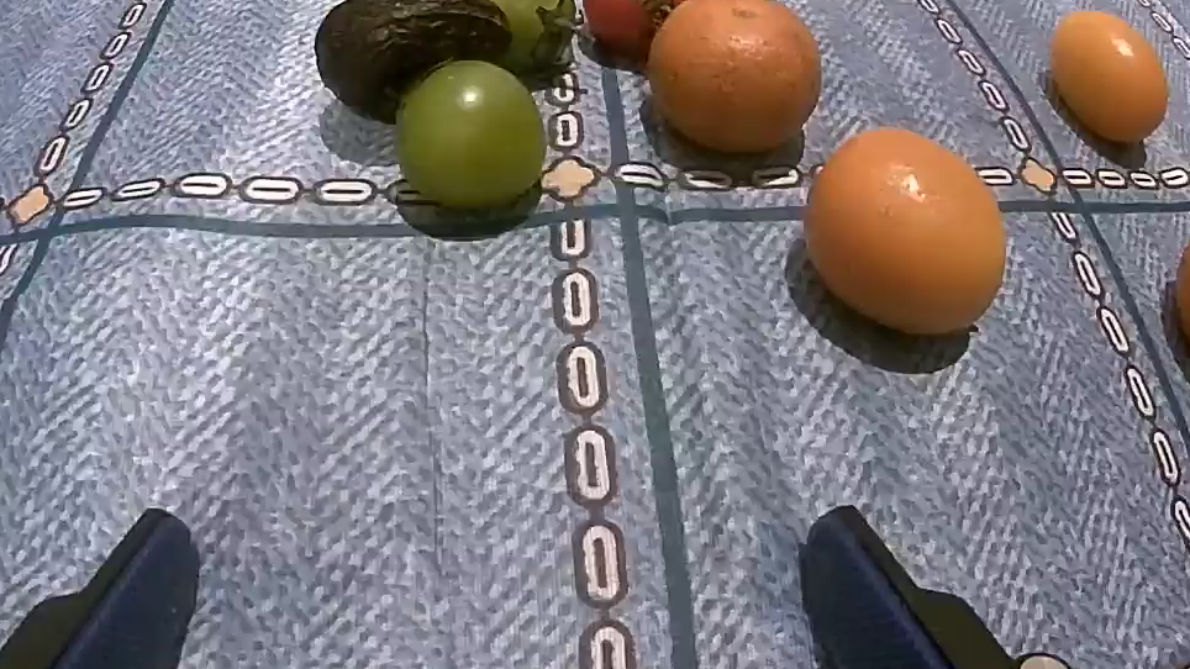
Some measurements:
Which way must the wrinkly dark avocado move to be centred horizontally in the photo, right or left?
Right
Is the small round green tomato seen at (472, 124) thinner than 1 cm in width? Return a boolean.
False
